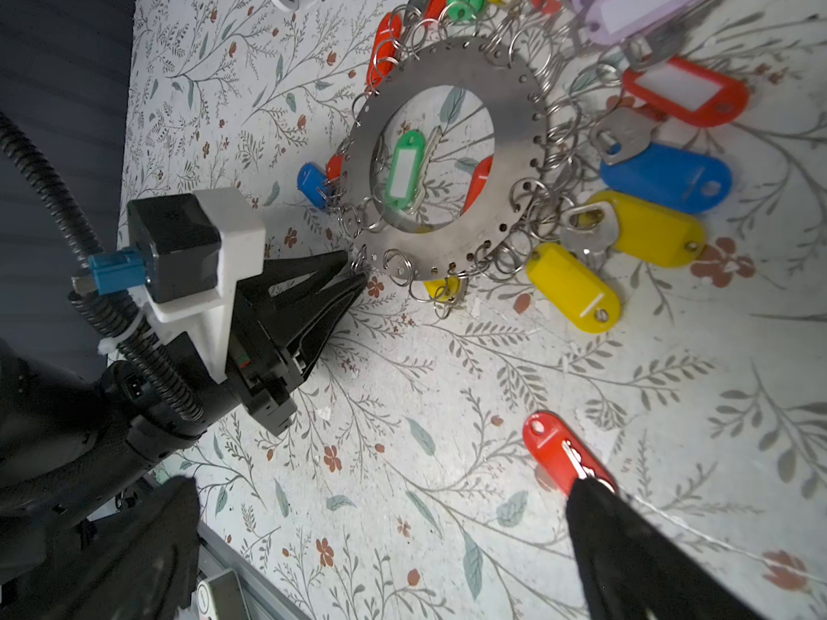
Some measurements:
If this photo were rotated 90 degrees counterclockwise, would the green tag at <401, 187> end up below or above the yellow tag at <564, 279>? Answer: below
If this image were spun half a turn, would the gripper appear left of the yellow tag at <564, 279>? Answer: no
